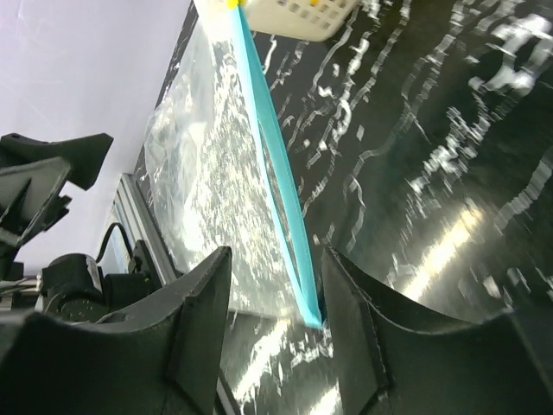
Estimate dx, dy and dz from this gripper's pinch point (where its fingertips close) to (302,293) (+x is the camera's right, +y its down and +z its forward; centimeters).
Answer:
(2.0, 4.6, 11.9)

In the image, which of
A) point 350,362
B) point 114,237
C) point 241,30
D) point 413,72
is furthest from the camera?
point 114,237

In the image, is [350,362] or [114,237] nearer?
[350,362]

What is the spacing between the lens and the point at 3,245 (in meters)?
0.335

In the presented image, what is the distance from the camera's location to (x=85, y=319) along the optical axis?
0.434 meters

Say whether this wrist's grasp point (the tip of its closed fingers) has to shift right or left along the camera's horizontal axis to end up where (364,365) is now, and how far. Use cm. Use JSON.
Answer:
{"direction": "right", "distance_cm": 2.2}

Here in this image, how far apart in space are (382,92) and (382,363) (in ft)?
0.767

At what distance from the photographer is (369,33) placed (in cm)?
27.3

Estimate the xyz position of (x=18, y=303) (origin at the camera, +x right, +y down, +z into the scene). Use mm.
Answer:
(-531, 188, 679)

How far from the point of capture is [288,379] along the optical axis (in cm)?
29.6

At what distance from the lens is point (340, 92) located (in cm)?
29.0

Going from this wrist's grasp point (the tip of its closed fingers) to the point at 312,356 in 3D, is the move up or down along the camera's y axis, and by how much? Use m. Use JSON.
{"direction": "down", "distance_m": 0.101}

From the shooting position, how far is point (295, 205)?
0.834 ft

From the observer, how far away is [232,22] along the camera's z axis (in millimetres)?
225

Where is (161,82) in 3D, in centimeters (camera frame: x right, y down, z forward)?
(-22.9, -24.8, 64.9)

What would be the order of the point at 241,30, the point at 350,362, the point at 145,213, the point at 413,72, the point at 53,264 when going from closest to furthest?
the point at 350,362
the point at 241,30
the point at 413,72
the point at 53,264
the point at 145,213

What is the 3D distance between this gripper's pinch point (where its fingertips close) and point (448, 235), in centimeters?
12.2

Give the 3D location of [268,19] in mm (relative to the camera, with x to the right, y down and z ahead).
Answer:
(-8, -138, 242)

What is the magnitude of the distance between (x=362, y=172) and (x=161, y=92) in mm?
497

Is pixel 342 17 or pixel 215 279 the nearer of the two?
pixel 215 279

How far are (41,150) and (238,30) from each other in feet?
0.929

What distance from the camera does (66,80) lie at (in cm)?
57.7

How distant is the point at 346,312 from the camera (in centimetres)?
10.2

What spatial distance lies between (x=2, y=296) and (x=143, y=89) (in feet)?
1.653

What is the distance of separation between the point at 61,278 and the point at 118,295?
2.98 inches

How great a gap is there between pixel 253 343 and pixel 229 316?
50mm

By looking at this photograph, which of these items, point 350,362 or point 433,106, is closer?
point 350,362
